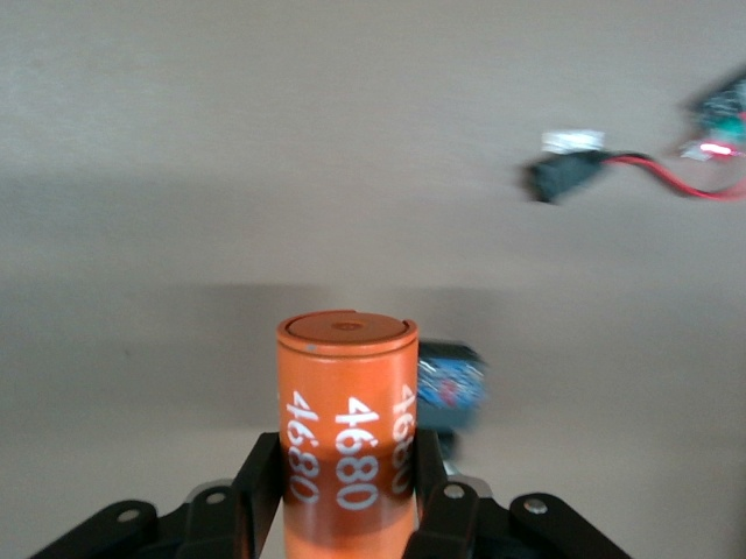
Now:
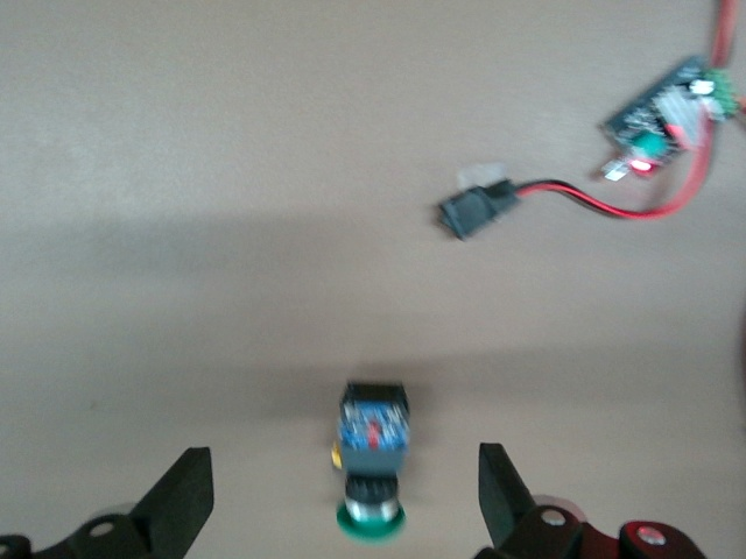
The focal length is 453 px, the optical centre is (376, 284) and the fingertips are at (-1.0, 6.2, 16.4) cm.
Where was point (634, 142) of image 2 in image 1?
[717, 125]
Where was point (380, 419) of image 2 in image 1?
[459, 376]
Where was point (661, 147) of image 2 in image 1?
[739, 132]
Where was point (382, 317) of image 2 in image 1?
[459, 275]
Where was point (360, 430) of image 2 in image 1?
[438, 386]
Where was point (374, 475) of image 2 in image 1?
[443, 432]
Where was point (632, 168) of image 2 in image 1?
[706, 150]
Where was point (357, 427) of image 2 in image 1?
[433, 384]
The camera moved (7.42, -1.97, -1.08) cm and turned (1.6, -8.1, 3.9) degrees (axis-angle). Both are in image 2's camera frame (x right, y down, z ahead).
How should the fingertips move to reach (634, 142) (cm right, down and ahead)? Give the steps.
Match in image 1: (717, 125)
Lens distortion: small
Without the rotation = (717, 125) rotated by (-1.6, 8.1, -3.9) degrees = (812, 92)
Shift in x = 812 - 634 = 178 px
Pixels from centre = 812 - 376 = 436 px
Depth = (focal length × move right - pixels from centre × move ahead) / shift = (453 × 7.42 - 436 × (-1.08)) / 178 = (3361.26 - (-470.88)) / 178 = 3832.14 / 178 = 21.5 cm
Right of the camera ≈ 12.4 cm
Down from the camera ≈ -6.8 cm
From the fingertips = (right, down, depth) - fingertips = (12.4, -6.8, 21.5) - (-1.0, 6.2, 16.4) = (13.4, -13.0, 5.1) cm
If I closed now, would that point be between the fingertips? no
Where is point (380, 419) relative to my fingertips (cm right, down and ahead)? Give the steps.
Match in image 1: (459, 376)
Lens distortion: small
Without the rotation = (459, 376) rotated by (-1.6, 8.1, -3.9) degrees = (535, 385)
Shift in x = 535 - 380 = 155 px
Pixels from centre = 535 - 376 = 159 px
Depth = (focal length × move right - pixels from centre × move ahead) / shift = (453 × 7.42 - 159 × (-1.08)) / 155 = (3361.26 - (-171.72)) / 155 = 3532.98 / 155 = 22.8 cm
Right of the camera = (x - centre x) × depth / focal length = (380 - 376) × 22.8 / 453 = 0.2 cm
Down from the camera = (y - centre y) × depth / focal length = (419 - 284) × 22.8 / 453 = 6.8 cm
From the fingertips = (right, down, depth) - fingertips = (0.2, 6.8, 22.8) - (-1.0, 6.2, 16.4) = (1.2, 0.6, 6.4) cm
If I closed now, would that point be between the fingertips? no
